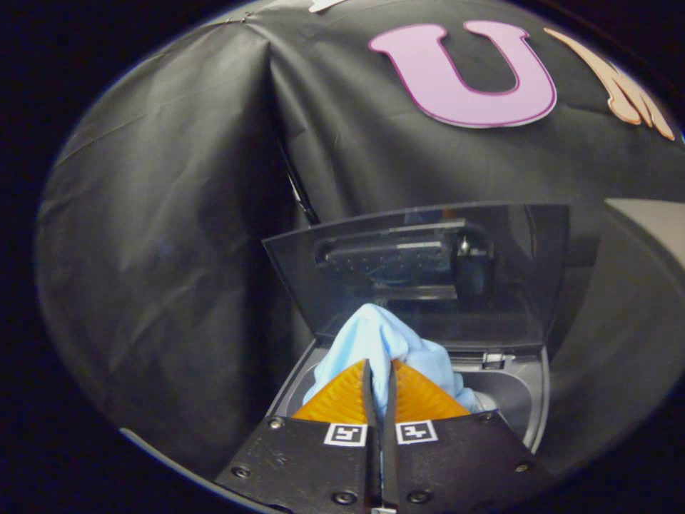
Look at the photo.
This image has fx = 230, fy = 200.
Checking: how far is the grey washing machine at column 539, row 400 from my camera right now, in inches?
About 5.5 in
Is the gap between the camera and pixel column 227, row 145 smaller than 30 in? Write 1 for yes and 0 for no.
1
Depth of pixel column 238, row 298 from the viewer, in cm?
About 37.1 cm
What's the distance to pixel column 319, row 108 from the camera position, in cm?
About 37.2 cm
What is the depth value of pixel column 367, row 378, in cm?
About 10.6 cm
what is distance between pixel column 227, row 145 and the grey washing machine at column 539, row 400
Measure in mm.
About 613 mm
